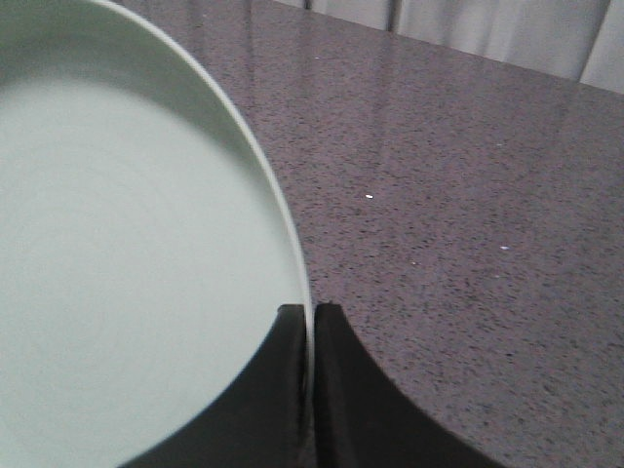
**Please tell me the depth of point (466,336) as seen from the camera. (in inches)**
roughly 11.4 in

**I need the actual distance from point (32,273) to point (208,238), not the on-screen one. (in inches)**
roughly 2.4 in

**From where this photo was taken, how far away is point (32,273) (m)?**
roughly 0.154 m

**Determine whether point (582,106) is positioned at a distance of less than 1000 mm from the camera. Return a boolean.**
true

